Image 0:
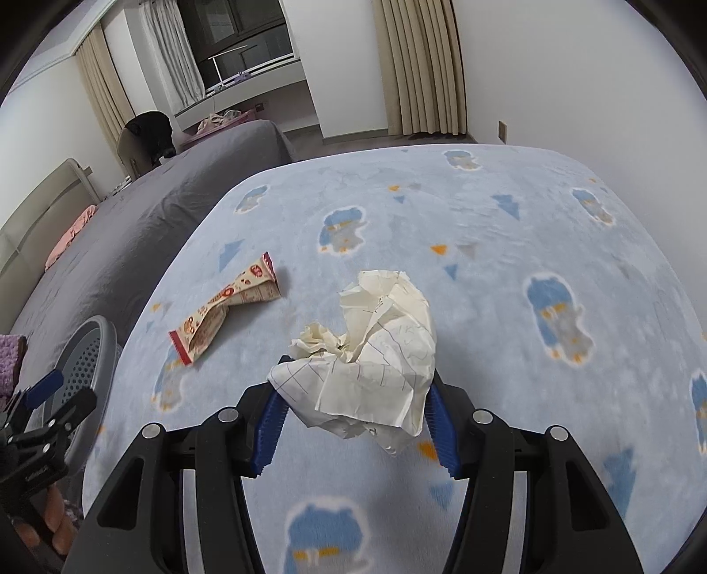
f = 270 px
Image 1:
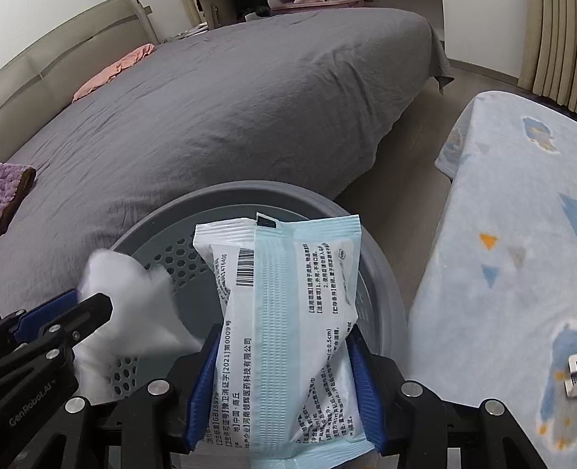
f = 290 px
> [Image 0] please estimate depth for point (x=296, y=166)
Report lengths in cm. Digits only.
46.1
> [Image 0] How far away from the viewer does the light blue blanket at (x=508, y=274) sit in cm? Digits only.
20.8
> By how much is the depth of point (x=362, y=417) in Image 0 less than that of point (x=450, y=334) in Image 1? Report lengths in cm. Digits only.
5.1
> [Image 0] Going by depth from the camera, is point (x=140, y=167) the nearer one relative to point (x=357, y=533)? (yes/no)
no
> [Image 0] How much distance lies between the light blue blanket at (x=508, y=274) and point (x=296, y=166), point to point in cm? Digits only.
42.1
